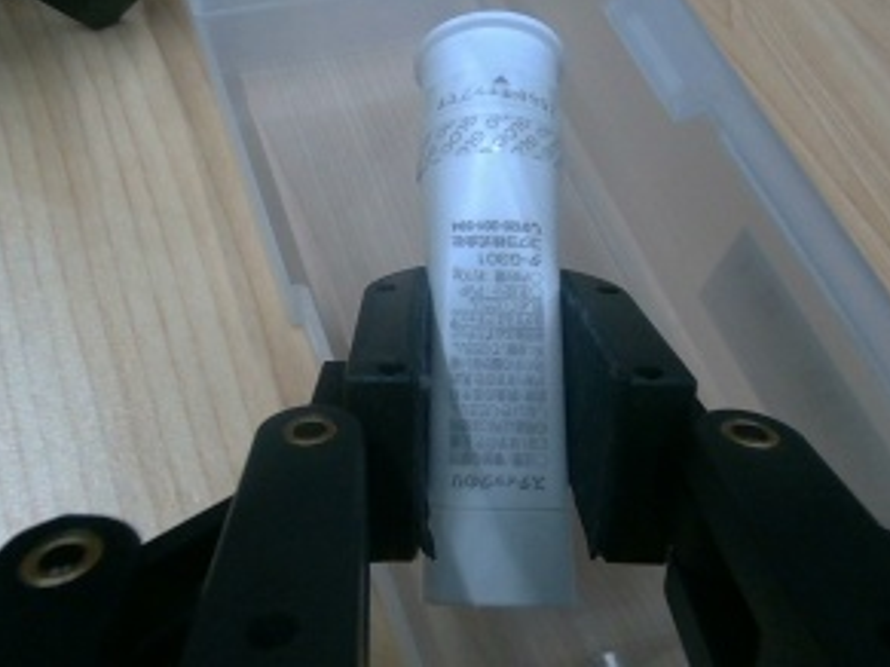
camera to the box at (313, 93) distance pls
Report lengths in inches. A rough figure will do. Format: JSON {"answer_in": 7}
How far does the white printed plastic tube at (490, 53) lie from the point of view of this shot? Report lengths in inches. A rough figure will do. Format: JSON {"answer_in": 4}
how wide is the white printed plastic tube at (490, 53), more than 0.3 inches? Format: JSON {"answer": true}
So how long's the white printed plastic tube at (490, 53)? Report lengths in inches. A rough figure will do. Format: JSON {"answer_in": 4}
